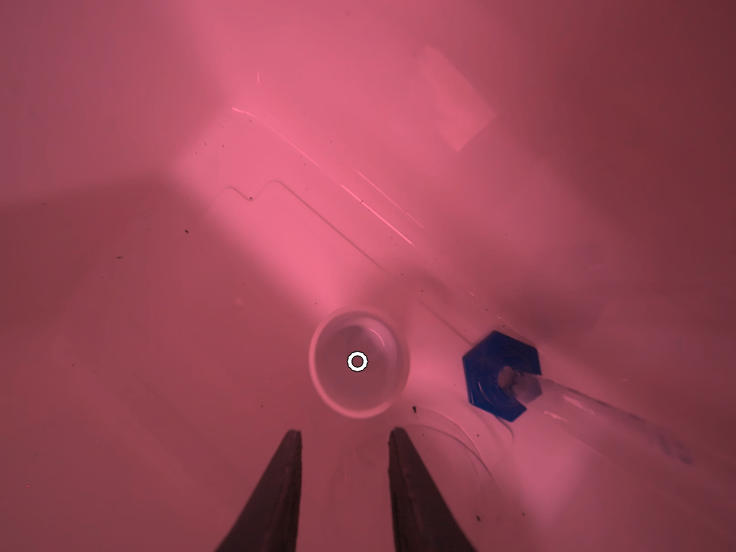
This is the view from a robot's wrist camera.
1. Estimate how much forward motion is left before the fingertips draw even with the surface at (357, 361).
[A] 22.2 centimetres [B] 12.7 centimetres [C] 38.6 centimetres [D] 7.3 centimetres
[D] 7.3 centimetres
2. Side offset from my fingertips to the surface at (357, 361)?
Right by 0.9 centimetres.
